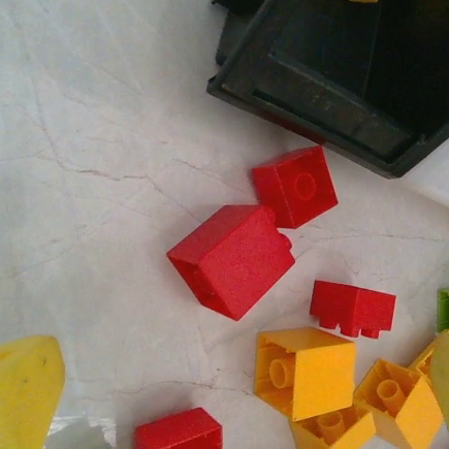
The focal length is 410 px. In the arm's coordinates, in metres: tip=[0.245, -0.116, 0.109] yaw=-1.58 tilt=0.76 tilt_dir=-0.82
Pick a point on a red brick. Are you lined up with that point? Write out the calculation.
Red brick: at (231, 260)
Where the gripper would land, going straight down: (118, 295)
Offset right in the image ≈ 0.035 m
Offset up in the image ≈ 0.015 m
Image right, in the arm's axes = (cos(yaw), sin(yaw)) = (cos(-1.58), sin(-1.58)) = (-0.009, -1.000)
Image up, in the arm's axes = (-sin(yaw), cos(yaw)) = (1.000, -0.009)
Move = offset right · image right + offset up · image up = 0.035 · (-0.009, -1.000) + 0.015 · (1.000, -0.009) = (0.015, -0.035) m
New position = tip + move = (0.245, -0.116) + (0.015, -0.035) = (0.260, -0.151) m
Distance to move = √(0.015² + (-0.035)²) = 0.038 m
Lined up (within 0.02 m)? 0.038 ≥ 0.02, so no
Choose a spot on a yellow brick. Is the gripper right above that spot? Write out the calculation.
Yellow brick: at (302, 371)
Where the gripper would land, going straight down: (118, 295)
Offset right in the image ≈ 0.073 m
Offset up in the image ≈ -0.037 m
Image right, in the arm's axes = (cos(yaw), sin(yaw)) = (cos(-1.58), sin(-1.58)) = (-0.009, -1.000)
Image up, in the arm's axes = (-sin(yaw), cos(yaw)) = (1.000, -0.009)
Move = offset right · image right + offset up · image up = 0.073 · (-0.009, -1.000) + (-0.037) · (1.000, -0.009) = (-0.038, -0.073) m
New position = tip + move = (0.245, -0.116) + (-0.038, -0.073) = (0.207, -0.189) m
Distance to move = √((-0.038)² + (-0.073)²) = 0.082 m
Lined up (within 0.02 m)? 0.082 ≥ 0.02, so no
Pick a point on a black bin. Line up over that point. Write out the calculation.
Black bin: at (332, 97)
Where the gripper would land, going straight down: (118, 295)
Offset right in the image ≈ 0.078 m
Offset up in the image ≈ 0.085 m
Image right, in the arm's axes = (cos(yaw), sin(yaw)) = (cos(-1.58), sin(-1.58)) = (-0.009, -1.000)
Image up, in the arm's axes = (-sin(yaw), cos(yaw)) = (1.000, -0.009)
Move = offset right · image right + offset up · image up = 0.078 · (-0.009, -1.000) + 0.085 · (1.000, -0.009) = (0.084, -0.079) m
New position = tip + move = (0.245, -0.116) + (0.084, -0.079) = (0.329, -0.195) m
Distance to move = √(0.084² + (-0.079)²) = 0.115 m
Lined up to begin with (within 0.02 m)? 0.115 ≥ 0.02, so no
